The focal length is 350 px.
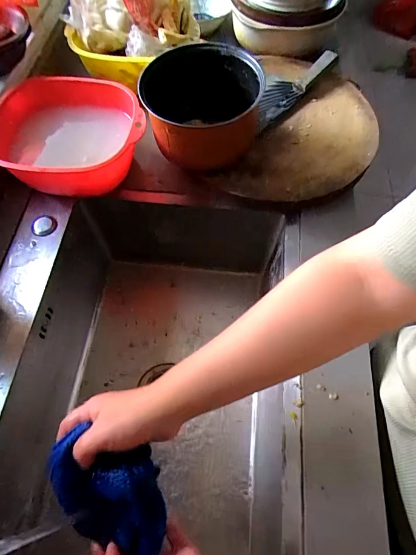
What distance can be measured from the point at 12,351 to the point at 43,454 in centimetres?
18.2

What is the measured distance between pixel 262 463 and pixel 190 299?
1.061ft

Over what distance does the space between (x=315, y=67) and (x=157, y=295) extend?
52.7 cm

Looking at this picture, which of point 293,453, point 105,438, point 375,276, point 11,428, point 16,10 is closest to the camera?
point 375,276

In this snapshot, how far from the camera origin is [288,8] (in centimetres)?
66.1

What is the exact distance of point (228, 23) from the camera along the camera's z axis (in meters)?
0.734

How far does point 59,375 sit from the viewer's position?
62.8cm

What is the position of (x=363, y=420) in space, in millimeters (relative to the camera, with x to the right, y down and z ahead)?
(195, 180, 432)

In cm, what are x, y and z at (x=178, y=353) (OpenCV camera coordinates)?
(-5.6, 14.7, 67.4)

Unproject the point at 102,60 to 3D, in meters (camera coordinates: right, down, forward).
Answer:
(-0.176, -0.362, 0.604)

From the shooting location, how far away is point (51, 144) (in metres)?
0.555

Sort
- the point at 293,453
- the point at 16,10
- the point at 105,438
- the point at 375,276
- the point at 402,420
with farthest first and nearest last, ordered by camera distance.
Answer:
the point at 16,10, the point at 293,453, the point at 402,420, the point at 105,438, the point at 375,276

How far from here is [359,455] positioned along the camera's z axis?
41.2cm

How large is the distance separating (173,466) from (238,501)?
116 mm

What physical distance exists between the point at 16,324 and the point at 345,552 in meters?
0.493

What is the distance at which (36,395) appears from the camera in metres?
0.588

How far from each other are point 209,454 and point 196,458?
0.023 meters

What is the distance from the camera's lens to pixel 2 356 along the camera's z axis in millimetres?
481

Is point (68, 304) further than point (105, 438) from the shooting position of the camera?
Yes

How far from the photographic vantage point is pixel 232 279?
0.725 meters

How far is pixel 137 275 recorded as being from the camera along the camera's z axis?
2.330 feet

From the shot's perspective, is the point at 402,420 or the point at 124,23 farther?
the point at 124,23

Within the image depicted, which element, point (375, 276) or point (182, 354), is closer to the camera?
point (375, 276)
